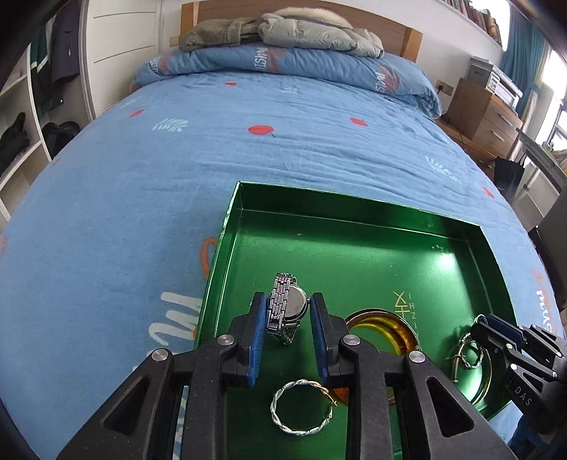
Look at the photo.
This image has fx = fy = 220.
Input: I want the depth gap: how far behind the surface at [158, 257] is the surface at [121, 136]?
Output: 14.5 cm
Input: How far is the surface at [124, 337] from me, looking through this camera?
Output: 12.0 cm
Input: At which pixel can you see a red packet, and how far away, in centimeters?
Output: no red packet in view
